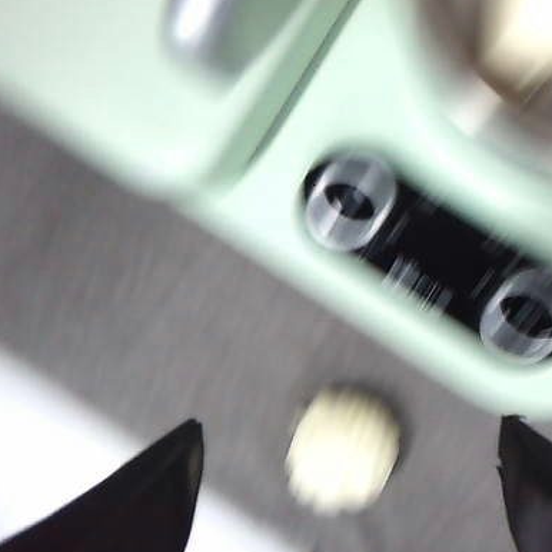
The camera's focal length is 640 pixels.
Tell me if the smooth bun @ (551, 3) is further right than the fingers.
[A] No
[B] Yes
[B] Yes
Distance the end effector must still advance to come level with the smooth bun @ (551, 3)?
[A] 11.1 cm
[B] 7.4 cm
[A] 11.1 cm
